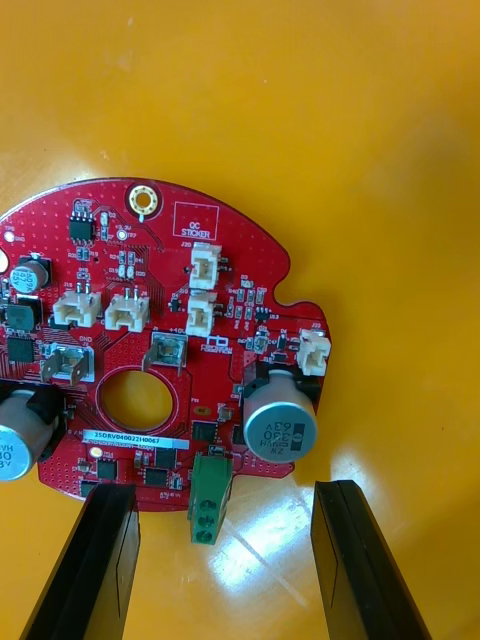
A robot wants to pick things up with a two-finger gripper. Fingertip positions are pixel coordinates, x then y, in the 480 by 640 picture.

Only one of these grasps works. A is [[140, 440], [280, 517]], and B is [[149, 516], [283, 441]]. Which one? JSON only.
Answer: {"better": "A", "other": "blocked"}

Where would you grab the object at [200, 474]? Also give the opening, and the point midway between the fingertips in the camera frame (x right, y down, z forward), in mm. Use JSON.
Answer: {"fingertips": [[149, 476], [265, 499]], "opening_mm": 32, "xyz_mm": [-6, 48, 105]}

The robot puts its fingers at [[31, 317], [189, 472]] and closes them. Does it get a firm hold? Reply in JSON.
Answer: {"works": false, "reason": "misses"}

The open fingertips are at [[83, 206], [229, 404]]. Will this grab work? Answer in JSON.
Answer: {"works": false, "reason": "finger_hits_object"}

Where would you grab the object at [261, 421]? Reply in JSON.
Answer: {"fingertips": [[196, 380], [368, 389]]}

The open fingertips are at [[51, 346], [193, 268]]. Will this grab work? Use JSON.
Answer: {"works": false, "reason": "blocked"}

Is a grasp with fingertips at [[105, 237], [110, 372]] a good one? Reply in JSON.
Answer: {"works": true}

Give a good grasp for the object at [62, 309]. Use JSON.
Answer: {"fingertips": [[104, 246], [107, 364]]}

